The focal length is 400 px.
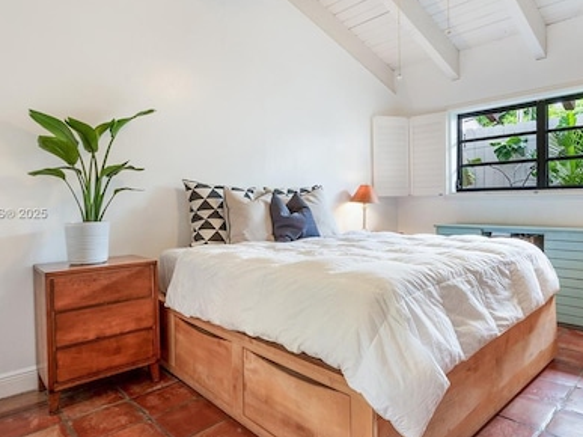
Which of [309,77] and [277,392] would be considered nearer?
[277,392]

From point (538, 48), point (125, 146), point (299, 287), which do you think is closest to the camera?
point (299, 287)

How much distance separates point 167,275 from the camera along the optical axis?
267cm

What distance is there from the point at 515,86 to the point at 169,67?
312cm

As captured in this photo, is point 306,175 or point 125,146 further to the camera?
point 306,175

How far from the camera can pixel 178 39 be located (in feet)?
10.00

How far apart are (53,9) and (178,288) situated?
181 cm

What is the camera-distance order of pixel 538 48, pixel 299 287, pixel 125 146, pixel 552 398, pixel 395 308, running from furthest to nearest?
pixel 538 48, pixel 125 146, pixel 552 398, pixel 299 287, pixel 395 308

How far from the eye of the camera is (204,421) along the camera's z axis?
2.05 metres

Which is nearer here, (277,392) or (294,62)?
(277,392)

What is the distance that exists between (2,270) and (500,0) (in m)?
4.12

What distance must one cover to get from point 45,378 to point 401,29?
4.02 m

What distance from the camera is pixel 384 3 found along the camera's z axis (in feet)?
11.2

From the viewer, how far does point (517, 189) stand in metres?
3.77

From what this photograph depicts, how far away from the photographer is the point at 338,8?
3.92m

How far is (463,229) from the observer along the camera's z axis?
379cm

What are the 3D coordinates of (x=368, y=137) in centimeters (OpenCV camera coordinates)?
(88, -91, 446)

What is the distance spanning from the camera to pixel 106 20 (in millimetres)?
2739

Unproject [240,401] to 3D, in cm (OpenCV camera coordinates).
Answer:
(-23, 87, 195)

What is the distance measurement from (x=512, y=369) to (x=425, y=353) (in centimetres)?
104

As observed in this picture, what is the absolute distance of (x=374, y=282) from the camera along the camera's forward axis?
1.42 m

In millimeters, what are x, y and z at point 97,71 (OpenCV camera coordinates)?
(-1215, -936, 2709)

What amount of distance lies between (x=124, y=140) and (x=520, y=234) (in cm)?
327
